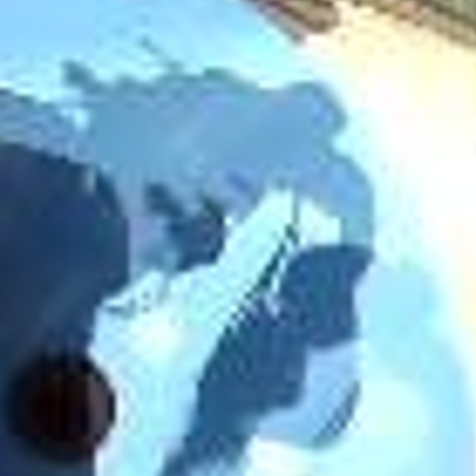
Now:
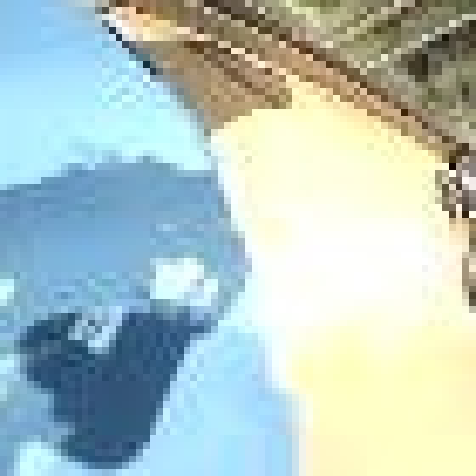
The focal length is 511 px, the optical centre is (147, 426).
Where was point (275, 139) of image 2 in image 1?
[344, 68]
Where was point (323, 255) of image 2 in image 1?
[418, 192]
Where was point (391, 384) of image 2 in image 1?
out of view
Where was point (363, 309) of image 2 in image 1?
[467, 243]
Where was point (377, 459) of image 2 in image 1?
out of view
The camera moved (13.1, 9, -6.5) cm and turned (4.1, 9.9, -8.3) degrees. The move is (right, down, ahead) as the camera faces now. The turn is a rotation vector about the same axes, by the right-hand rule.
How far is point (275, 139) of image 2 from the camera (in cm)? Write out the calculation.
Same point in image 1: (344, 68)
Lens distortion: too large to triangulate
Depth ≈ 220.9 cm
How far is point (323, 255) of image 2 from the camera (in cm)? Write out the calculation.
Same point in image 1: (418, 192)
Lens distortion: too large to triangulate
Depth ≈ 234.5 cm
